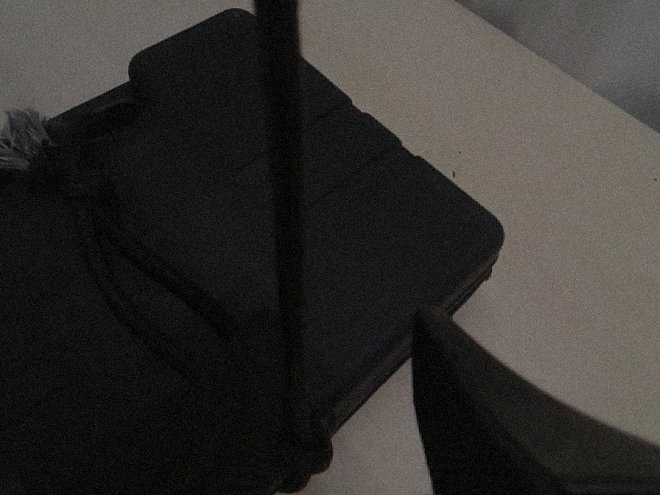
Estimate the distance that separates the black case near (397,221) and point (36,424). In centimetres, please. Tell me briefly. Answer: Close to 16.1 centimeters.
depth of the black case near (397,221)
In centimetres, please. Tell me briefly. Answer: The depth is 23.4 centimeters.
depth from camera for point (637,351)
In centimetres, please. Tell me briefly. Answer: Roughly 28.5 centimeters.
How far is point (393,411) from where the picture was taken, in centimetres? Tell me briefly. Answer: About 25.3 centimeters from the camera.
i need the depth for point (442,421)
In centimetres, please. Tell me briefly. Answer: Maybe 9.2 centimeters.
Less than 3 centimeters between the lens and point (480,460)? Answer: Nope.
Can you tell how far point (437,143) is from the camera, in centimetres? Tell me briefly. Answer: 35.1 centimeters, roughly.
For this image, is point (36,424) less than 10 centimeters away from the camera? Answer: Nope.
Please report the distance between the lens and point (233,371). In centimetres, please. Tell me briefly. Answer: Looks like 8.7 centimeters.
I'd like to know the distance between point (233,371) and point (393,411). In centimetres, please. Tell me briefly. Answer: 18.6 centimeters or so.
